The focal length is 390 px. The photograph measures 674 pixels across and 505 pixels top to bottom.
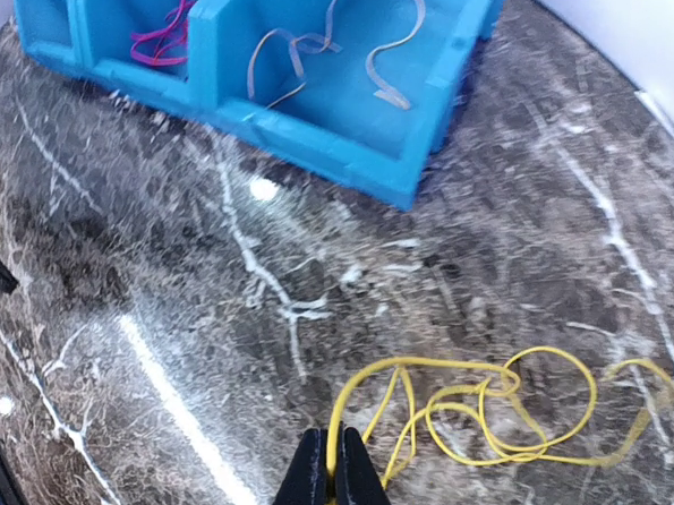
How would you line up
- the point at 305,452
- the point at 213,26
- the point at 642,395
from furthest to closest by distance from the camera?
1. the point at 642,395
2. the point at 213,26
3. the point at 305,452

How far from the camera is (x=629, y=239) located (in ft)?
0.808

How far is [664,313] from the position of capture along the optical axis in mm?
229

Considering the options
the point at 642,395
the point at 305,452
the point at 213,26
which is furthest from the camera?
the point at 642,395

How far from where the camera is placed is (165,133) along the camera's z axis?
0.306 meters

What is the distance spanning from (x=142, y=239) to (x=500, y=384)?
286mm

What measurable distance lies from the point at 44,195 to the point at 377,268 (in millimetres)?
328

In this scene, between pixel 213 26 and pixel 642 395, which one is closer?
pixel 213 26

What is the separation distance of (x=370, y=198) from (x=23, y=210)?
0.348 m

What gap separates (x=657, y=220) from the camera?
0.247m

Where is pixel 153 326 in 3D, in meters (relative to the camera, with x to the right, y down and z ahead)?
(-0.137, 0.056, 0.265)

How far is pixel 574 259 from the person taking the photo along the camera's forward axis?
248 mm

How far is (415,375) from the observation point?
24.1 cm

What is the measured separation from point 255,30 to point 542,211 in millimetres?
241

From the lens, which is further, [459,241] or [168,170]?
[168,170]

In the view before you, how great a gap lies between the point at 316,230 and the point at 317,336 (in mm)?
73

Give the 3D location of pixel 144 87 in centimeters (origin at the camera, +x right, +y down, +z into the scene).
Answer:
(-15.2, -13.0, 26.2)

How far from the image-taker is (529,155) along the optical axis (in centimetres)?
27.0

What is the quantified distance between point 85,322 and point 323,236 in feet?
0.688

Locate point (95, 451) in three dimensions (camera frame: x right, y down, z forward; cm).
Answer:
(-19.4, 16.2, 24.5)

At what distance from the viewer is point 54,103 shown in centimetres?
33.8

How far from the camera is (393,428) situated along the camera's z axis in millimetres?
234

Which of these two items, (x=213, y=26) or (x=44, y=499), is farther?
(x=44, y=499)
